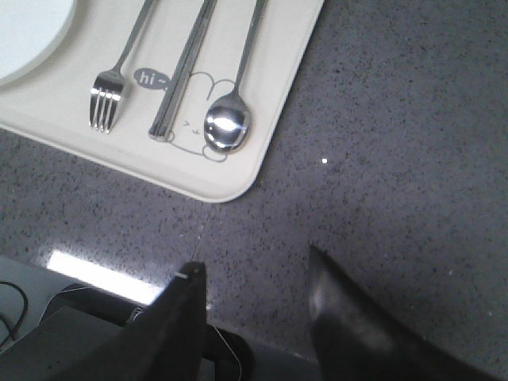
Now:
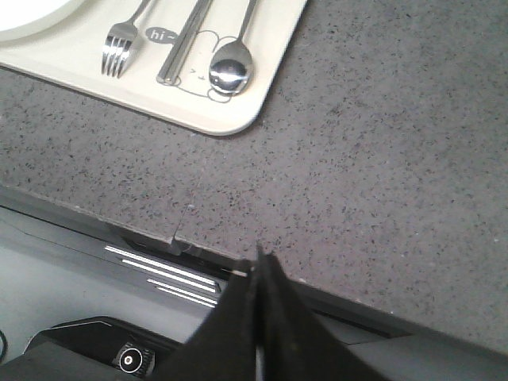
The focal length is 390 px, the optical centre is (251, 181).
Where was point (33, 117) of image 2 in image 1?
[24, 178]
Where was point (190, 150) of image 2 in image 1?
[186, 215]
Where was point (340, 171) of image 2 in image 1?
[338, 239]
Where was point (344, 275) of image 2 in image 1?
hidden
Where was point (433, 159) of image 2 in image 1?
[435, 225]
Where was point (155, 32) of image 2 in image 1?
[144, 74]
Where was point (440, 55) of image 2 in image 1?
[452, 100]
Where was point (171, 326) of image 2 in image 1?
hidden
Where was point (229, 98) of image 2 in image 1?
[225, 156]
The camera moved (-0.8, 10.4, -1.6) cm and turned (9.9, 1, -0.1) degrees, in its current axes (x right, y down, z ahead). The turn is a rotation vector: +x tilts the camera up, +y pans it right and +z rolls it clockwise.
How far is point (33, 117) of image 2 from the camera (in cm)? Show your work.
Same point in image 1: (24, 178)
Lens distortion: small
Without the rotation = (24, 178) rotated by (-9.9, -1, 0.1) degrees = (12, 246)
Shift in y = 246 - 117 = 129 px
Pixels from centre = 246 - 181 = 65 px
Depth = (focal length * move down - pixels from centre * move ahead) / shift = (390 * 10.4 - 65 * (-1.6)) / 129 = (4056 - (-104)) / 129 = 4160 / 129 = 32.2 cm
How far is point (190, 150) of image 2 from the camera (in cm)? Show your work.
Same point in image 1: (186, 215)
Lens distortion: small
Without the rotation = (186, 215) rotated by (-9.9, -1, 0.1) degrees = (177, 285)
Shift in y = 285 - 150 = 135 px
Pixels from centre = 285 - 181 = 104 px
Depth = (focal length * move down - pixels from centre * move ahead) / shift = (390 * 10.4 - 104 * (-1.6)) / 135 = (4056 - (-166.4)) / 135 = 4222.4 / 135 = 31.3 cm
